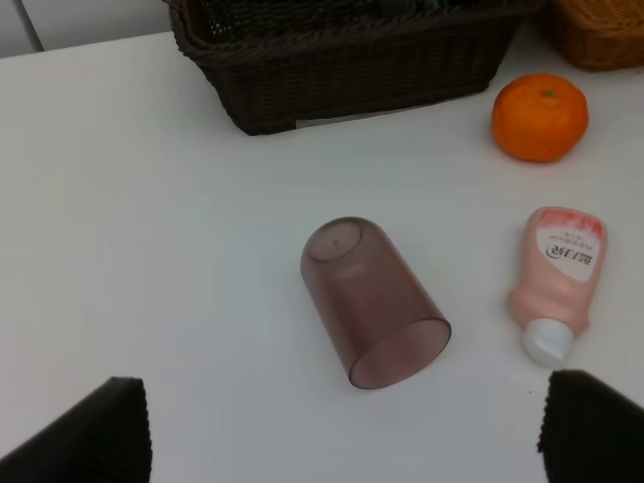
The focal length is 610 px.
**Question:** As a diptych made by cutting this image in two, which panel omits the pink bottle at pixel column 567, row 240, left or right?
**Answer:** Left

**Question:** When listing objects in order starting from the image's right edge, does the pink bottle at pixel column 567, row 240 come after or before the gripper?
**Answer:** Before

